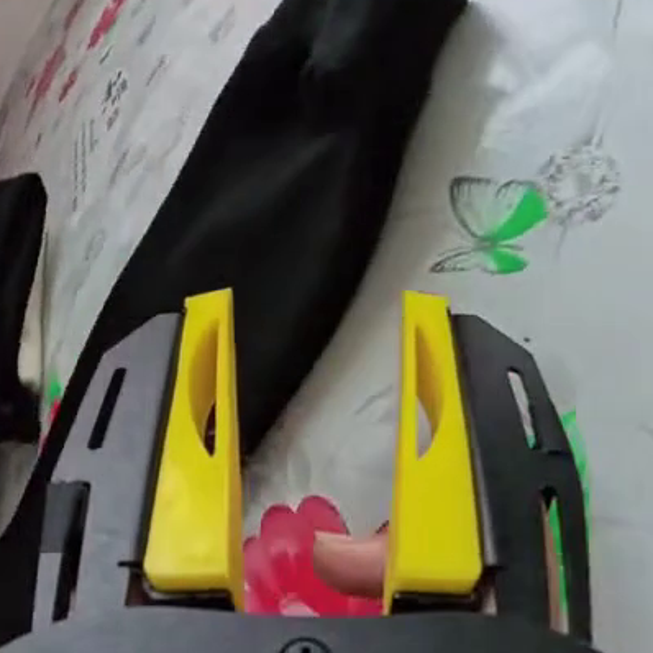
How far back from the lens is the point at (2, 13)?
Relative to the camera, the point at (2, 13) sits at a depth of 1.069 metres.
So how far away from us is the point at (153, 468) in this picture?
The depth of the point at (153, 468) is 0.074 metres.
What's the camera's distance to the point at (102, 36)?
In camera coordinates, the point at (102, 36) has a depth of 0.727 metres.
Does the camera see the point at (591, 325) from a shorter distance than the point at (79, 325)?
yes
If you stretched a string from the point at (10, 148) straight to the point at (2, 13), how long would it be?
From the point at (10, 148) to the point at (2, 13) it is 0.518 metres.
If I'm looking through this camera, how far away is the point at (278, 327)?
From where the picture was taken, the point at (278, 327) is about 0.244 metres away.
